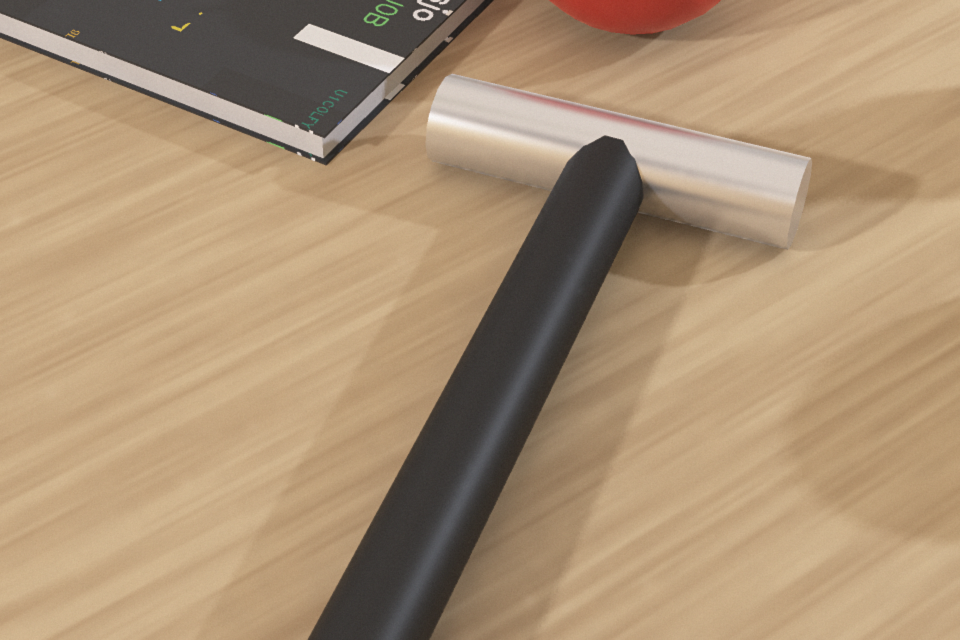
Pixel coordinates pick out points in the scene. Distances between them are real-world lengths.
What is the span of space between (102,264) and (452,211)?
10.3 cm

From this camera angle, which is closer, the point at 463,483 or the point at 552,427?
the point at 463,483

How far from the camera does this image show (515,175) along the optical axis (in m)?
0.55

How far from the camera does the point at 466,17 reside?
2.039 feet

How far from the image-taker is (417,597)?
1.388ft

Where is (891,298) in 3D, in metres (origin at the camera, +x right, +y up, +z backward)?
(0.116, 0.006, -0.527)

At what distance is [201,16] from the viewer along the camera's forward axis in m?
0.60

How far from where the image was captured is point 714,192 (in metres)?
0.53

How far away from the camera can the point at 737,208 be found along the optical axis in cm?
52.9

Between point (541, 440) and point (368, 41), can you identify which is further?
point (368, 41)

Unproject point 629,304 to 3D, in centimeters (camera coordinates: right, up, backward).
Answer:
(4.2, 0.4, -52.5)

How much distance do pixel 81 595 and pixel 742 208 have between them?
211 millimetres

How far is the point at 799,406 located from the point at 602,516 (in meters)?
0.07

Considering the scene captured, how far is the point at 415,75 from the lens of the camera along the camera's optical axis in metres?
0.60

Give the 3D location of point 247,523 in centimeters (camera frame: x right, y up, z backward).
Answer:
(-5.8, -5.1, -46.7)

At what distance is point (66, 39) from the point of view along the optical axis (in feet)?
1.96

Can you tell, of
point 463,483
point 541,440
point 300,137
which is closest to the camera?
point 463,483

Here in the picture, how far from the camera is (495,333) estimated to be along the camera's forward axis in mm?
481

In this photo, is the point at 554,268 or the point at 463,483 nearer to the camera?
the point at 463,483

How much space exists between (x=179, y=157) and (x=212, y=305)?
6.7 cm

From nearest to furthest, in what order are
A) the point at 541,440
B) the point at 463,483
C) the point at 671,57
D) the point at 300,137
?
the point at 463,483 → the point at 541,440 → the point at 300,137 → the point at 671,57

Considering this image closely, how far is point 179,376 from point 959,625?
0.21 metres

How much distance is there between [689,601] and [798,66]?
22.2cm
